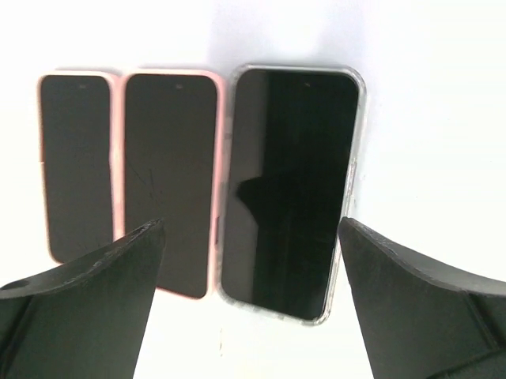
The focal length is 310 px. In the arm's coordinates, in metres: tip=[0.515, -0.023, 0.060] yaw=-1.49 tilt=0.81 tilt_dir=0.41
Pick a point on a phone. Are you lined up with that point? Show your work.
Phone: pixel (172, 106)
Going straight down, the gripper lands at: (271, 215)
Offset right in the picture ≈ -0.061 m
Offset up in the picture ≈ 0.065 m
Picture right, in the arm's axes = (cos(yaw), sin(yaw)) = (cos(-1.49), sin(-1.49)) = (0.081, -0.997)
Picture up, in the arm's axes = (-sin(yaw), cos(yaw)) = (0.997, 0.081)
Move = offset right * picture right + offset up * picture up = -0.061 * (0.081, -0.997) + 0.065 * (0.997, 0.081) = (0.060, 0.066) m
Target = tip + move = (0.515, -0.023) + (0.060, 0.066) = (0.575, 0.043) m
Length of the move = sqrt(0.060^2 + 0.066^2) = 0.089 m
Lined up (within 0.02 m)? 0.089 >= 0.02, so no
